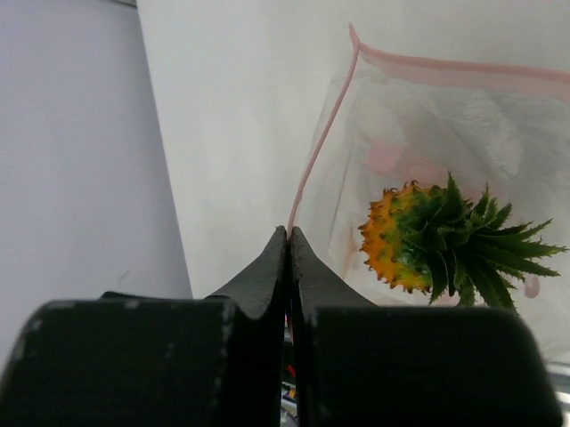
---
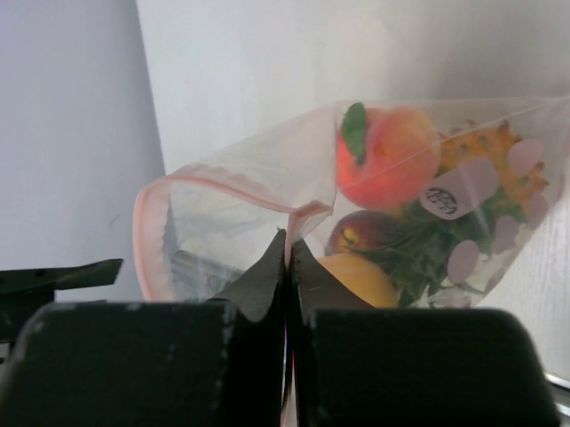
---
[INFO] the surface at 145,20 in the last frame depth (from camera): 77.5 cm.
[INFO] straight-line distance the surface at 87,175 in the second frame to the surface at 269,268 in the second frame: 75.4 cm.
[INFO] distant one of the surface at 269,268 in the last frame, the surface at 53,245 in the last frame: The surface at 53,245 in the last frame.
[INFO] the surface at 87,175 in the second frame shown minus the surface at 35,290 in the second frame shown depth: 42.6 cm.
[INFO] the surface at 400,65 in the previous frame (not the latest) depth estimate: 39.2 cm.
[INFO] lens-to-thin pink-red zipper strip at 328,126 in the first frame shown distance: 46.7 cm.
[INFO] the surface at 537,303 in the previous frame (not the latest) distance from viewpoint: 31.9 cm.
